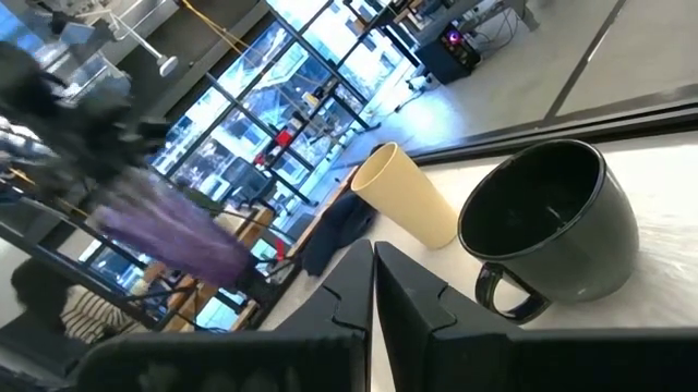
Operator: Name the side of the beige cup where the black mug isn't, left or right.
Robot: left
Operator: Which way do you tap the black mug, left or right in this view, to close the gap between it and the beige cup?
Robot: left
